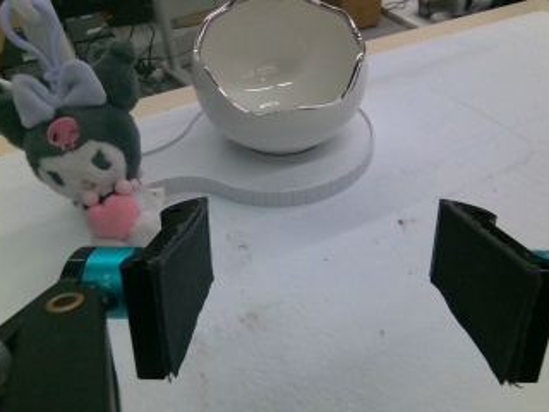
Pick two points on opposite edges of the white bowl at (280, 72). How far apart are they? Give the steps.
Actual size ~ 12.3 cm
Opposite edges: (194, 77), (366, 77)
Apparent size = 366 - 194 = 172 px
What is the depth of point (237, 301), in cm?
22.4
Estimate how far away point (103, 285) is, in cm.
7.6
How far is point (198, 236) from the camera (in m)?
0.091
